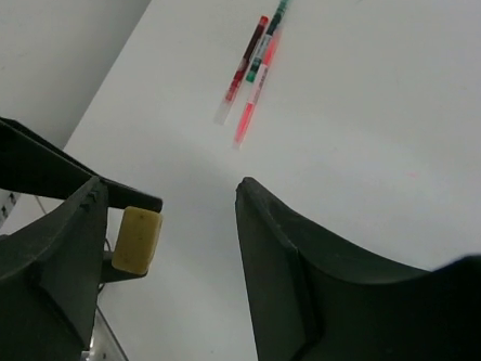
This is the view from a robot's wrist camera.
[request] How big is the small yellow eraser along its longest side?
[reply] 23 millimeters
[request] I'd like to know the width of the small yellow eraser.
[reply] 14 millimeters
